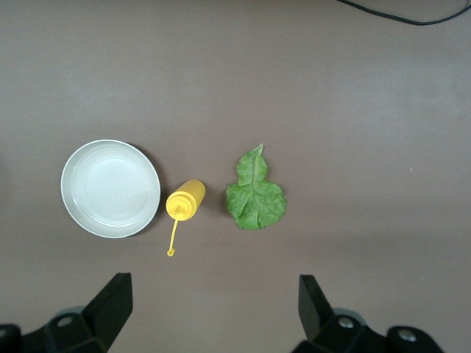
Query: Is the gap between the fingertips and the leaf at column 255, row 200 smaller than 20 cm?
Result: nope
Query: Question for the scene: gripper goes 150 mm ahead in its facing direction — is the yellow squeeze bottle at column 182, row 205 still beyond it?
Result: yep
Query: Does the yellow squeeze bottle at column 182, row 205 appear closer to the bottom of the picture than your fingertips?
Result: nope
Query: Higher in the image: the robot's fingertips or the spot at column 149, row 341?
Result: the robot's fingertips
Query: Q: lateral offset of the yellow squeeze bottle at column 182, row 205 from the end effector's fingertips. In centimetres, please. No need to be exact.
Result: left 7
